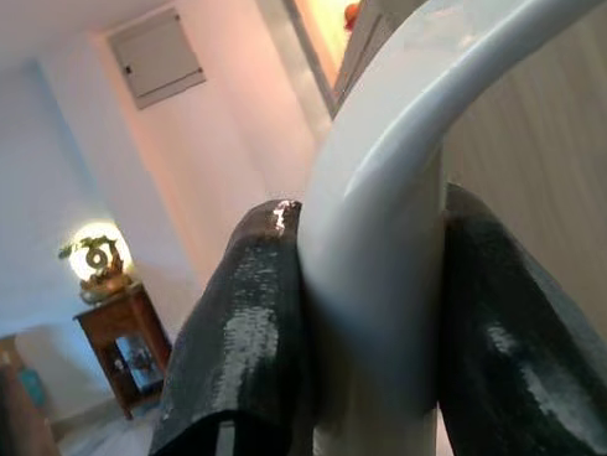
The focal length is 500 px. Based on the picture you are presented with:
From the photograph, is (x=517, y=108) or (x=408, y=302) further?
(x=517, y=108)

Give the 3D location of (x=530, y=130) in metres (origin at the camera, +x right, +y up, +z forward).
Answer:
(0.445, 0.190, 0.969)

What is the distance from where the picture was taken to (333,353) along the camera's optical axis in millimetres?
69

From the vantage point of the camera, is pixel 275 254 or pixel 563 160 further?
pixel 563 160

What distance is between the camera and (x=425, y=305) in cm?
6.6

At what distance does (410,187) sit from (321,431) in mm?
42

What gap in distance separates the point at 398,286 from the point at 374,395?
0.018 metres

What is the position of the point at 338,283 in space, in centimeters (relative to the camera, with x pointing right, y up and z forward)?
(0.5, -0.7, 6.4)

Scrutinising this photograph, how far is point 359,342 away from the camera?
6.7 centimetres

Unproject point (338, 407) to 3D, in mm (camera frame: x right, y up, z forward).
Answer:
(5, -26, 73)

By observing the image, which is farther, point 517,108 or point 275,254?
point 517,108

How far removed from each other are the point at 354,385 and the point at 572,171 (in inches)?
41.54

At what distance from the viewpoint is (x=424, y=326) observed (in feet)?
0.220

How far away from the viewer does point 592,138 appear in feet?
3.176

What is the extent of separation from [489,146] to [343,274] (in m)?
0.994

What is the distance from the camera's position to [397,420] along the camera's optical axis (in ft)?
0.241

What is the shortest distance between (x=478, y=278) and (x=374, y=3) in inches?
40.77

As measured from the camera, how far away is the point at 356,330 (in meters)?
0.066

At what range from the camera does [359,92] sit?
71 millimetres

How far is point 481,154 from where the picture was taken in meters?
0.977
